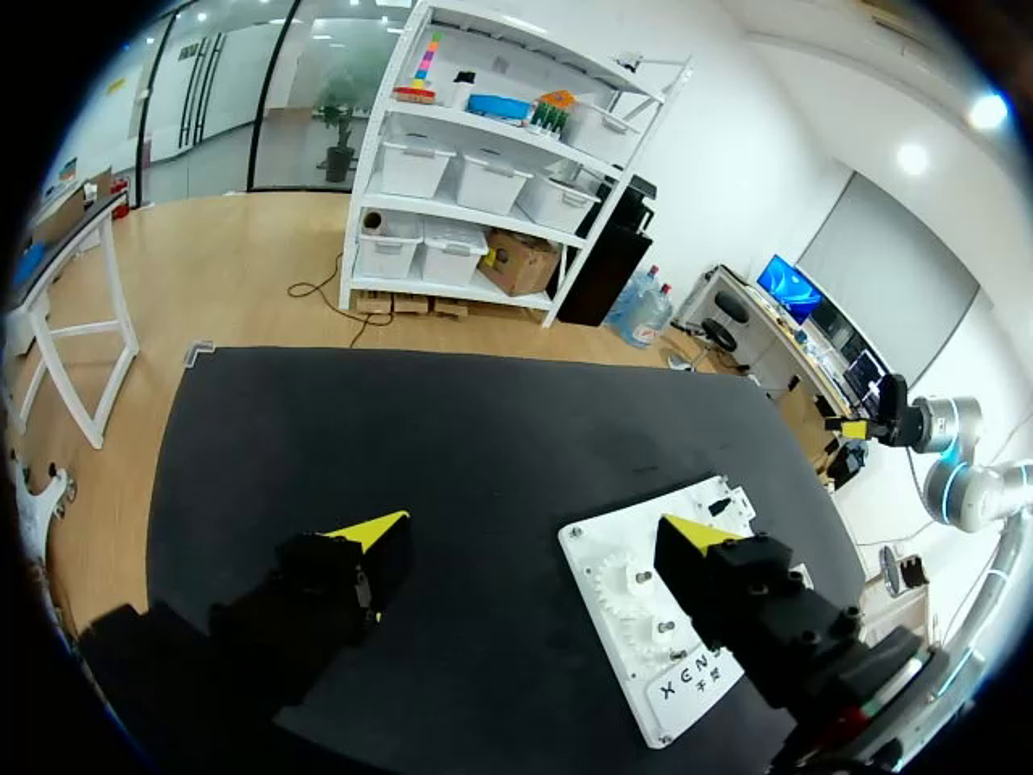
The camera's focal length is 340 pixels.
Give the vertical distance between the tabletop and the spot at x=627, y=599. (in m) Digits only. 0.022
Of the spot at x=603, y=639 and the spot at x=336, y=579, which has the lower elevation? spot at x=603, y=639
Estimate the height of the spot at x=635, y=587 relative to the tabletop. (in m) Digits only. 0.036
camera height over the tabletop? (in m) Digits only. 0.257
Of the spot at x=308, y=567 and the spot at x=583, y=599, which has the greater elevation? spot at x=308, y=567
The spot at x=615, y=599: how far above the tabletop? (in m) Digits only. 0.017
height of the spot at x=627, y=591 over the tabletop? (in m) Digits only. 0.032
